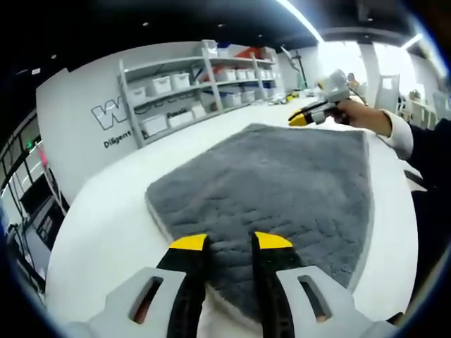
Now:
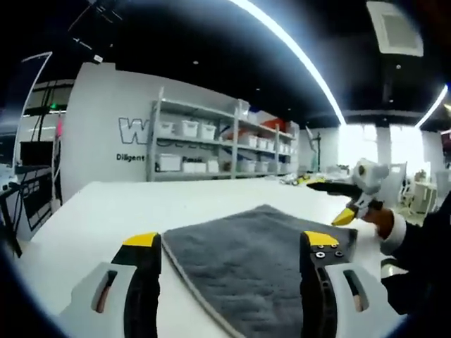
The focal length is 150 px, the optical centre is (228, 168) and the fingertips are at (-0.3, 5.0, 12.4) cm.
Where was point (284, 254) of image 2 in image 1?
[280, 169]
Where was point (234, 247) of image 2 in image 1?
[218, 176]
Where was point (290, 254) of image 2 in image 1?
[288, 167]
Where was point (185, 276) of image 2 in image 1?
[164, 228]
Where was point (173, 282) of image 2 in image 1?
[155, 239]
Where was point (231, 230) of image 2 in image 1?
[216, 159]
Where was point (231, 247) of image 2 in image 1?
[215, 177]
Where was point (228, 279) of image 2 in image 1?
[213, 220]
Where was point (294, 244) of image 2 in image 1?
[290, 155]
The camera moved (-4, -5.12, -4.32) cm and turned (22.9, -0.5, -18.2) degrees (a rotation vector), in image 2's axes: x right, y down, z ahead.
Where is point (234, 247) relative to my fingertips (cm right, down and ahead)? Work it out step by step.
Match in image 1: (218, 176)
Lens distortion: small
With the camera's turn undone = (218, 176) rotated by (-22.9, 0.5, 18.2) degrees = (206, 236)
Parallax in x = 206 - 234 = -28 px
Pixels from centre = 206 - 228 = -22 px
Depth = (focal length * move right - pixels from centre * move ahead) / parallax = (150 * (-4) - (-22) * (-4.32)) / (-28) = (-600 - 95.04) / (-28) = -695.04 / (-28) = 24.8 cm
Right of the camera ≈ 1.1 cm
Down from the camera ≈ 14.5 cm
From the fingertips = (right, down, depth) - fingertips = (1.1, 14.5, 24.8) - (-0.3, 5.0, 12.4) = (1.4, 9.5, 12.4) cm
If I closed now, would that point be between the fingertips? no
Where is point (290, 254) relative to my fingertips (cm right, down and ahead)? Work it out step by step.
Match in image 1: (288, 167)
Lens distortion: too large to triangulate
Depth by eye ≈ 21.5 cm
Right of the camera ≈ 11.0 cm
Down from the camera ≈ 15.1 cm
From the fingertips = (right, down, depth) - fingertips = (11.0, 15.1, 21.5) - (-0.3, 5.0, 12.4) = (11.3, 10.1, 9.1) cm
If I closed now, would that point be between the fingertips? no
